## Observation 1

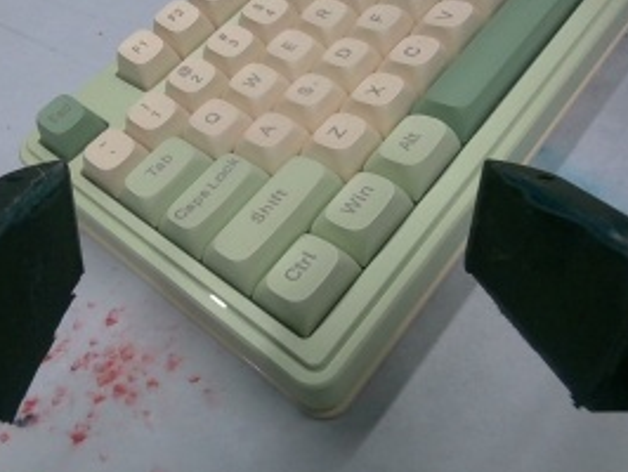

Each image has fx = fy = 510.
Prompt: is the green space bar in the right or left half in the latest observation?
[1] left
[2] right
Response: 2

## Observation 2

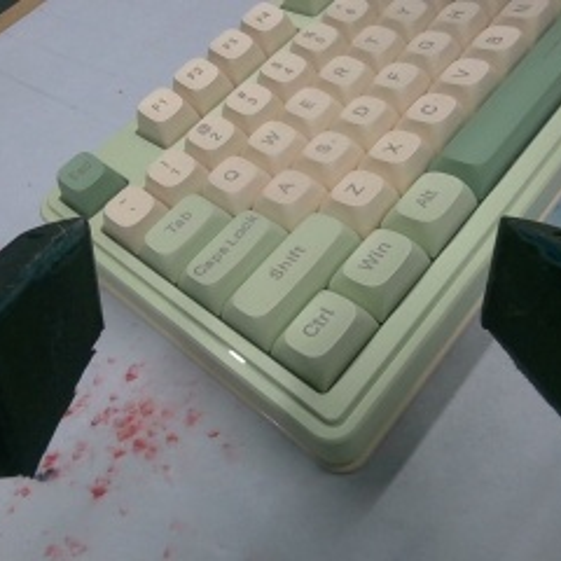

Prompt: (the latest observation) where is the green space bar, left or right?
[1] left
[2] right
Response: 2

